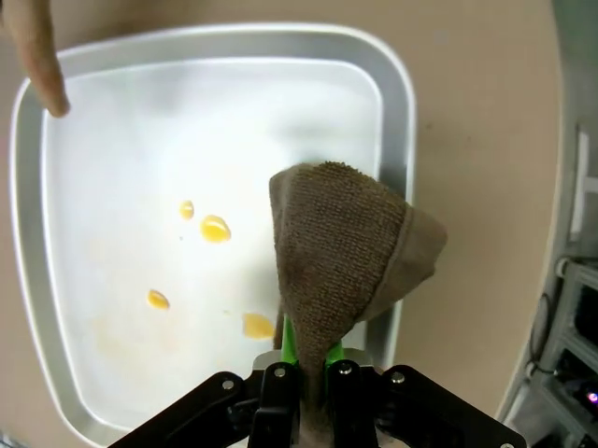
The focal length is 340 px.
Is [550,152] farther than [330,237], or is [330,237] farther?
[550,152]

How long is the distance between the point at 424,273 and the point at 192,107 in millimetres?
182

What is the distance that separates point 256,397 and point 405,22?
24.2 cm

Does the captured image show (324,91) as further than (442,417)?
Yes

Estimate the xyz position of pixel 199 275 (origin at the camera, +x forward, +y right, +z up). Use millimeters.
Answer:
(237, -72, -33)

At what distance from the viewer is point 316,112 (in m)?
0.216

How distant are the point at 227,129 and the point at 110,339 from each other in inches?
7.76

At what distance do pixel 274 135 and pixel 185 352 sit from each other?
7.01 inches

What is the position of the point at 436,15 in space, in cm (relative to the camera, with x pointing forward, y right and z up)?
(20.1, 10.1, 15.7)

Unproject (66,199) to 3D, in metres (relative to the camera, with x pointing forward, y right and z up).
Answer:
(0.226, -0.185, 0.024)

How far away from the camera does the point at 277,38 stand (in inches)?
7.53

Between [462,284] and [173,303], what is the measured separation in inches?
8.69

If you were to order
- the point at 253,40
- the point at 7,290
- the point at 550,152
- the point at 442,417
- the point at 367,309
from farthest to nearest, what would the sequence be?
the point at 7,290, the point at 550,152, the point at 253,40, the point at 367,309, the point at 442,417

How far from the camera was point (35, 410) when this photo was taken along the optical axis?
27.7 centimetres

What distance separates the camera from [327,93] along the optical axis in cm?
21.3

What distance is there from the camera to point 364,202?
11.3cm

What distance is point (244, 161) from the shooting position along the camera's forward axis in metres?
0.222

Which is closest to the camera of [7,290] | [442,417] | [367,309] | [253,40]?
[442,417]

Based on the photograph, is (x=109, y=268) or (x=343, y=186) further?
(x=109, y=268)

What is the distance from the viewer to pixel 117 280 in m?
0.238

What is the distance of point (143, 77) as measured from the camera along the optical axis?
8.29 inches

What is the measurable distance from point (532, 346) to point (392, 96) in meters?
0.258

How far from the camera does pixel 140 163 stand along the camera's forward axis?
0.222 meters
